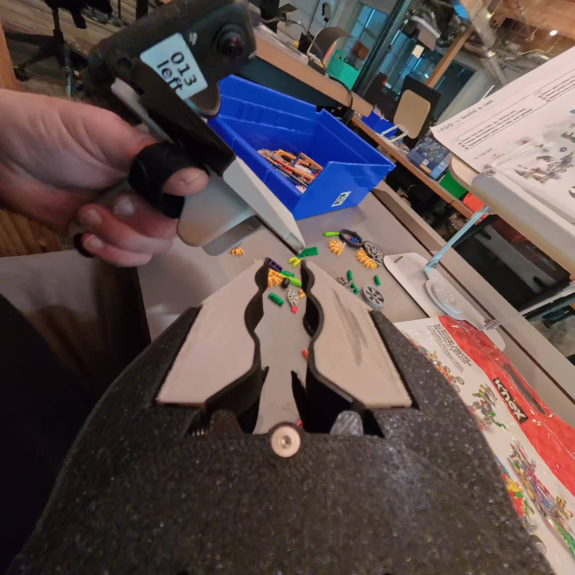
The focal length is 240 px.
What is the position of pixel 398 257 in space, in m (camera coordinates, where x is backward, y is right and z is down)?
(-0.459, 0.211, -0.058)

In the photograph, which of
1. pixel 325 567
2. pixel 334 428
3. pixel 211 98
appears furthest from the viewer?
pixel 211 98

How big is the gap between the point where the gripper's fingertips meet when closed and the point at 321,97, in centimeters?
82.2

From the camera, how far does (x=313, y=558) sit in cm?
3.8

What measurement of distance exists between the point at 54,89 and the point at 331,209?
214.8 cm

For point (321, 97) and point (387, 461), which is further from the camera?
point (321, 97)

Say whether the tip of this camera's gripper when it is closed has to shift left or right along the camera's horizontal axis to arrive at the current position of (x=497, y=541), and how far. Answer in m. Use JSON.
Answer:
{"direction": "right", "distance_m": 0.034}

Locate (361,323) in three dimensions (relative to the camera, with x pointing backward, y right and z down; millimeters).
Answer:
(-88, 27, 13)

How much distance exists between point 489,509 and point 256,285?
0.092 metres

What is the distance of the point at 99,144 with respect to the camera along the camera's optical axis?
0.132m

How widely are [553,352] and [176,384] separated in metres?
0.749

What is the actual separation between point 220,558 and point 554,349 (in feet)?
2.524

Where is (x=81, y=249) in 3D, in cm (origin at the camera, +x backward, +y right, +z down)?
(-16.5, -14.1, -2.6)

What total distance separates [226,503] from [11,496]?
0.145 meters

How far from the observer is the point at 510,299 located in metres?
1.213

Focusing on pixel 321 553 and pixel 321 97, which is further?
pixel 321 97

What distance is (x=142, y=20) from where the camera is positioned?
153mm

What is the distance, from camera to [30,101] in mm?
129

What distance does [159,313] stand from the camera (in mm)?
190

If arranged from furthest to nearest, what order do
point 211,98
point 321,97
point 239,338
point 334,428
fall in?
point 321,97
point 211,98
point 239,338
point 334,428

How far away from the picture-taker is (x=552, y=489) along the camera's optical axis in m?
0.247

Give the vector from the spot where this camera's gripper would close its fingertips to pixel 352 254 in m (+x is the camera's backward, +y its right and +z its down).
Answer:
(-0.240, 0.105, -0.040)

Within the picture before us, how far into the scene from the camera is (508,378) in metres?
0.344

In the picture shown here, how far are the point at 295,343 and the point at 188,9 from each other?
0.249 metres

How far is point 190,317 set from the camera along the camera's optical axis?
90mm

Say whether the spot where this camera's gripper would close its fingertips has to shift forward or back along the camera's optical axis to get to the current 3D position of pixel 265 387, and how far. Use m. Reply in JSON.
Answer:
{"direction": "forward", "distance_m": 0.037}

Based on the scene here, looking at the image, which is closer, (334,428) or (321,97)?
(334,428)
